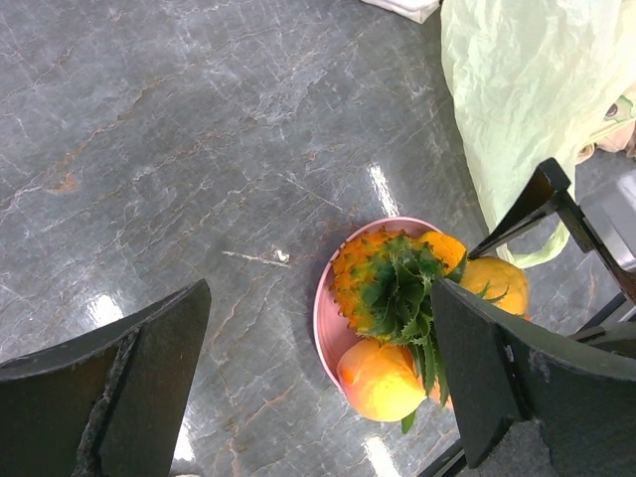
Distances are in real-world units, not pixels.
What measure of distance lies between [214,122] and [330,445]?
13.46 inches

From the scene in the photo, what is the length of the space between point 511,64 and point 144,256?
41.3 cm

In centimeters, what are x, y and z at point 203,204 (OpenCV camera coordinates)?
(-10.9, -3.2, 35.2)

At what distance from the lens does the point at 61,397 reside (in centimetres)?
6.5

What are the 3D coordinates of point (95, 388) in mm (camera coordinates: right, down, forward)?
(-44, 29, 75)

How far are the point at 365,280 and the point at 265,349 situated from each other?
131 mm

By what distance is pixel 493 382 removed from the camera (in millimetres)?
96

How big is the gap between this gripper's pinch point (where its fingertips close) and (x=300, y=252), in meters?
0.242

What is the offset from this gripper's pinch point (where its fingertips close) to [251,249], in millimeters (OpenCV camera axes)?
(-66, -9, 221)

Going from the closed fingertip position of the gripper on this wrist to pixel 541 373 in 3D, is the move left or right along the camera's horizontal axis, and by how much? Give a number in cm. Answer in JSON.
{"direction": "right", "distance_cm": 4.4}

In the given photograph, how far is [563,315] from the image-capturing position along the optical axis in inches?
21.90

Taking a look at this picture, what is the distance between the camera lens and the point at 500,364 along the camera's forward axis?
92mm

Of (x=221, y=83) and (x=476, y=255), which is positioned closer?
(x=476, y=255)

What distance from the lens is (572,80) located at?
1.362 ft

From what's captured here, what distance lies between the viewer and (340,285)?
13.26 inches

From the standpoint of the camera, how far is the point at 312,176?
1.300ft

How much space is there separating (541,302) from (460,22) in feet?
1.235

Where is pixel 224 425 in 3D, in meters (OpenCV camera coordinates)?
(-0.092, 0.172, 0.358)

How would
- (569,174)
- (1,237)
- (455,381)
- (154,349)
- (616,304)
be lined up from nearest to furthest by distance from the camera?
(154,349) < (455,381) < (1,237) < (569,174) < (616,304)

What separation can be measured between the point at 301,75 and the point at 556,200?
26.3 centimetres

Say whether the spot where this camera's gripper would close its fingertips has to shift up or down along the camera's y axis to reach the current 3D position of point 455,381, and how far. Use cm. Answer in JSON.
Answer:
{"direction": "down", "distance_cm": 2.6}

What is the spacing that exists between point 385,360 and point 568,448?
28.5 centimetres

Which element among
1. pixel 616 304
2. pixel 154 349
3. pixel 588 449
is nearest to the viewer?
pixel 588 449

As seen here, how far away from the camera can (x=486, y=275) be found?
314mm

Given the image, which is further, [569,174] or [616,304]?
[616,304]

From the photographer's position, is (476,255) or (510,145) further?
(510,145)

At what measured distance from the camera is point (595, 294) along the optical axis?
1.927 feet
